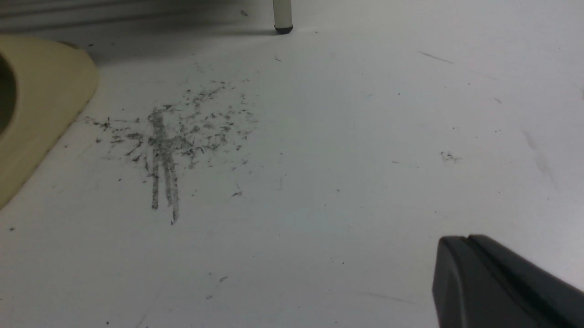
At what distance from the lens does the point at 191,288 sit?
0.251m

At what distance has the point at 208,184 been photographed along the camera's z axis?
1.035 feet

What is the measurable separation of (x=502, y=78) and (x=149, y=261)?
0.343 metres

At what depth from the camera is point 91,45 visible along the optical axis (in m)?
0.506

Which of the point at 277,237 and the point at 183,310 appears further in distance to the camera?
the point at 277,237

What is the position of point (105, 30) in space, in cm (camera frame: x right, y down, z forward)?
(-23.9, -17.8, 53.3)

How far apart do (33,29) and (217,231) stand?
1.502 feet

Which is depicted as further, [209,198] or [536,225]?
[209,198]

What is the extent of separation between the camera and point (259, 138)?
352 mm

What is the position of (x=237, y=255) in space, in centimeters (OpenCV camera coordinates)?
(-3.5, 5.6, 26.6)

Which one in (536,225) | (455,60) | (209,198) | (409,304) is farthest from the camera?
(455,60)

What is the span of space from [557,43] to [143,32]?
46.9 centimetres

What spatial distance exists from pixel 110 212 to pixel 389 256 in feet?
0.656

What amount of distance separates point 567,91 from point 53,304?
16.91 inches

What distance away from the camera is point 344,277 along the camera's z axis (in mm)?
248

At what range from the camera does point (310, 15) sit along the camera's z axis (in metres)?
0.519

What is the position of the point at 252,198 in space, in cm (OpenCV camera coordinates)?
(-2.8, 2.2, 30.1)

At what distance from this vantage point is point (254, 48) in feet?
1.538

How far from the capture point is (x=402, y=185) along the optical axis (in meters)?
0.298

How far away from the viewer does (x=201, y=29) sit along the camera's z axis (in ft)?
1.687

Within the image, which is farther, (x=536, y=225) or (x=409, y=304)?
(x=536, y=225)

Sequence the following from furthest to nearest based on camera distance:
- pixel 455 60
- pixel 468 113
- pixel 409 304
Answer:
pixel 455 60, pixel 468 113, pixel 409 304

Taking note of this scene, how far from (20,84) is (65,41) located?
0.159 meters
